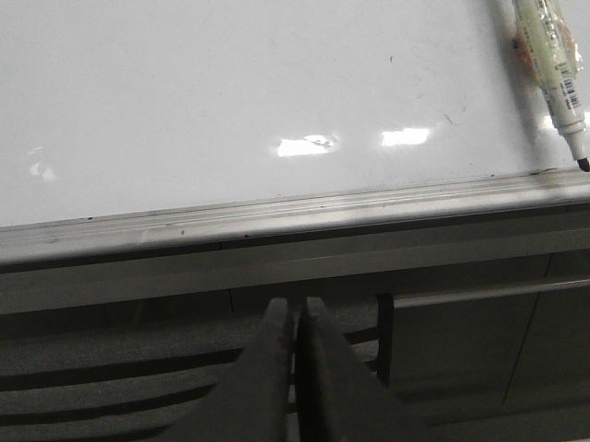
**Question:** if the hand moves 6 centimetres straight ahead, does it still fall short of the ledge at column 277, row 221
Return a boolean.
**Answer:** true

